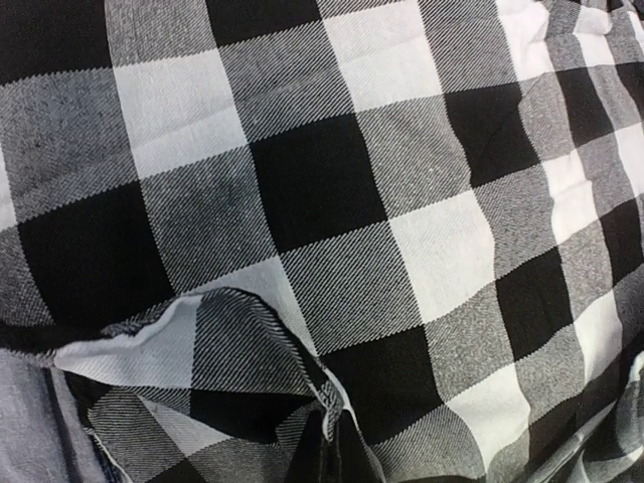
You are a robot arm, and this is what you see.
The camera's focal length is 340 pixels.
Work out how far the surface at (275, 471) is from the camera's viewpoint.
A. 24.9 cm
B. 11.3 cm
B
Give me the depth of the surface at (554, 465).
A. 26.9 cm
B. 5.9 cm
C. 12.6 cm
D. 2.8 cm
C
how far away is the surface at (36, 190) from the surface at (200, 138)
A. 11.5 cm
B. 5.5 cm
B
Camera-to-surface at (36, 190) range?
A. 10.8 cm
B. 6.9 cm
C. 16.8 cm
B
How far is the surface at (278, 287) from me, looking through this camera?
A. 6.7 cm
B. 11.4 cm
B
